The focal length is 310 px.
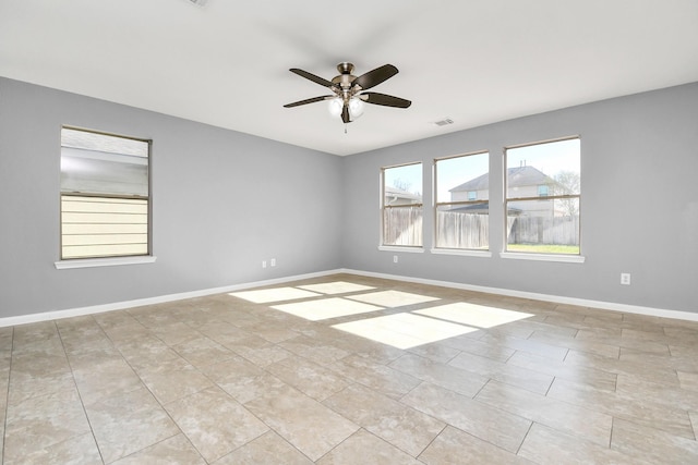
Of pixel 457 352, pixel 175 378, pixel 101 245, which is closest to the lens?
pixel 175 378

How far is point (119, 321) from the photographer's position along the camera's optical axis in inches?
138

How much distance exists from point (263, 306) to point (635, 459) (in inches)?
143

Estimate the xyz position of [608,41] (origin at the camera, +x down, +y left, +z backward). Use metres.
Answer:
(-1.61, -2.18, -2.65)

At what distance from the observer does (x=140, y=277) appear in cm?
420

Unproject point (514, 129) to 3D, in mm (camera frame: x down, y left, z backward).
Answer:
(-1532, -2443, -4652)

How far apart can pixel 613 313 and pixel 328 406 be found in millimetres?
3833

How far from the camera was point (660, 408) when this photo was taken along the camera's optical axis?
1.83 meters

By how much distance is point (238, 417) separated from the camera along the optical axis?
1758 millimetres

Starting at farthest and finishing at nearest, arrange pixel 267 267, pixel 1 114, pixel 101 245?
pixel 267 267 > pixel 101 245 > pixel 1 114

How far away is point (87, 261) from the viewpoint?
3.79 meters

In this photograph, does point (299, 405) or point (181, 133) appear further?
point (181, 133)

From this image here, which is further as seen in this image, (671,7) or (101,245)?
(101,245)

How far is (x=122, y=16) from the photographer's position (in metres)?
2.35

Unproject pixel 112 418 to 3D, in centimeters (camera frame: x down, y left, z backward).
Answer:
(104, 132, -175)

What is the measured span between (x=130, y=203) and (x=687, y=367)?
595 centimetres

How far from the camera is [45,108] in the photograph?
11.6ft

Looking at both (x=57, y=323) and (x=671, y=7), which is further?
(x=57, y=323)

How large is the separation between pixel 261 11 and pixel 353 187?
465cm

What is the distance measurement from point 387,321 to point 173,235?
3.23 meters

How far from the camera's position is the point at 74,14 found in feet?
7.68

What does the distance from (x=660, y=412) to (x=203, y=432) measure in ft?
8.32

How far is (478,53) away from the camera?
113 inches
